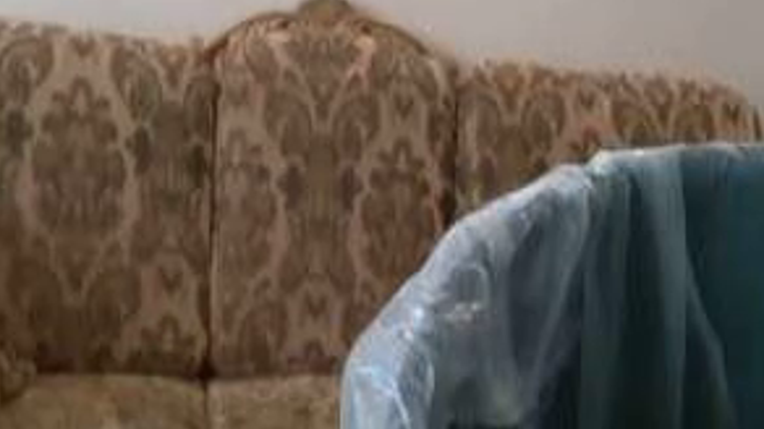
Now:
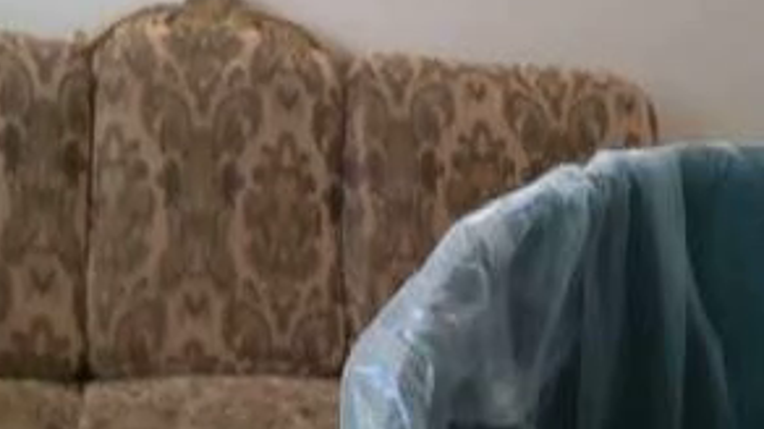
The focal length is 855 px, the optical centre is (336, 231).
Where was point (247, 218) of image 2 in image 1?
[364, 222]
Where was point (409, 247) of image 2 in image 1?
hidden
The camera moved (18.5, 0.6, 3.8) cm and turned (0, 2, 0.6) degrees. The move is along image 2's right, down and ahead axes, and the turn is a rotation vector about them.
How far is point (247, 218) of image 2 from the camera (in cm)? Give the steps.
In image 1: (364, 222)
Lens distortion: small
Without the rotation = (364, 222) rotated by (0, -2, -0.6) degrees = (334, 222)
Shift in x = 334 − 247 = 87 px
Pixels from centre = 334 − 336 = -2 px
Depth = (focal length × move right − pixels from centre × move ahead) / shift = (855 × 18.5 − (-2) × 3.8) / 87 = (15817.5 − (-7.6)) / 87 = 15825.1 / 87 = 181.9 cm
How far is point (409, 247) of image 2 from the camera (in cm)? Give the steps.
In image 1: hidden, so can't triangulate
Estimated depth ≈ 182.9 cm
